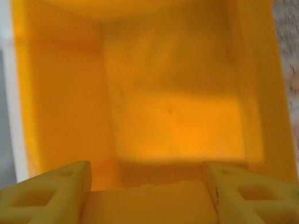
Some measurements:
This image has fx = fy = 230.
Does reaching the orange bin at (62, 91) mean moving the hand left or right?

Going by the photo, left.

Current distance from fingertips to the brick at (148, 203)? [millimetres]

15 millimetres.

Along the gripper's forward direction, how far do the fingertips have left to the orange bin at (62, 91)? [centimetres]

About 4.9 centimetres, forward only.

